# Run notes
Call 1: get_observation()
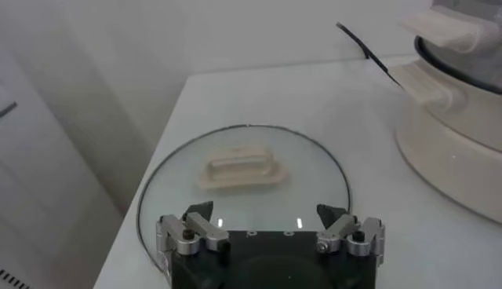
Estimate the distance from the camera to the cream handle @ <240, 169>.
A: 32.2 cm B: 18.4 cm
A: 32.2 cm
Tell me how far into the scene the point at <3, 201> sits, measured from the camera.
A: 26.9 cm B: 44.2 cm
B: 44.2 cm
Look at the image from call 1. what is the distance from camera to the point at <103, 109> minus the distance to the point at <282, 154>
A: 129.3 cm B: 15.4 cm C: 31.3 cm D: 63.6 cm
C: 31.3 cm
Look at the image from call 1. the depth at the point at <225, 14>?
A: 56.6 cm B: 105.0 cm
A: 56.6 cm
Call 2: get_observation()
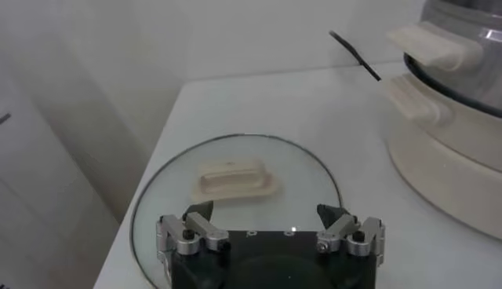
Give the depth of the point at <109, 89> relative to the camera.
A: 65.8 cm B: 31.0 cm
A: 65.8 cm
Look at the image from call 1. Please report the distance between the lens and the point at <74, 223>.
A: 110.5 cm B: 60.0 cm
B: 60.0 cm
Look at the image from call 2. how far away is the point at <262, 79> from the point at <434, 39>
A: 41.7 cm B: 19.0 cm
A: 41.7 cm
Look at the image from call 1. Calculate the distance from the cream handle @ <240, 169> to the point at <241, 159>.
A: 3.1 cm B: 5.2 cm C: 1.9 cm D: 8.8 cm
C: 1.9 cm
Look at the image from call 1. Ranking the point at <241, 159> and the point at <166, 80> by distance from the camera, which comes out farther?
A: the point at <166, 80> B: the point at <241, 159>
A: the point at <166, 80>
